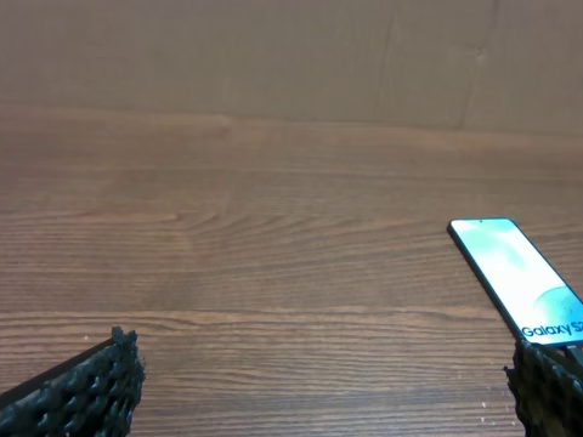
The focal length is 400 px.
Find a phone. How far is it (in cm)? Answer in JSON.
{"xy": [549, 317], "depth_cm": 31.8}
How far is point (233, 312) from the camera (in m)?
0.301
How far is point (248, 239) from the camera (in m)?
0.370
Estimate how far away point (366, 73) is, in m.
0.586
